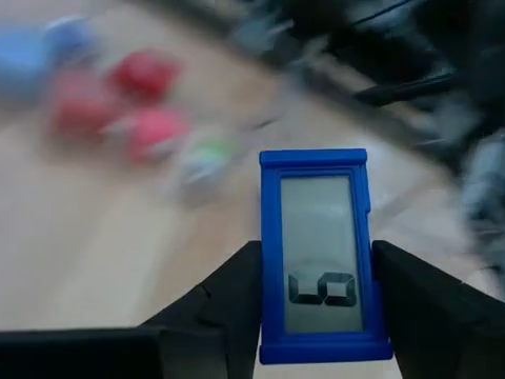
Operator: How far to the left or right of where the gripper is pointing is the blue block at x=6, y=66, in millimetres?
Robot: 207 mm to the left
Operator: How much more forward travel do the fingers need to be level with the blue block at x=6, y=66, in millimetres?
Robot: Approximately 157 mm
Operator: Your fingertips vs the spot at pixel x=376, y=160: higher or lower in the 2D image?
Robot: Lower
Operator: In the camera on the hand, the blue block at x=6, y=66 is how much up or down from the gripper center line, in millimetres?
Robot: 58 mm up
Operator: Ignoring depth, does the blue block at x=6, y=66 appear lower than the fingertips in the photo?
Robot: No
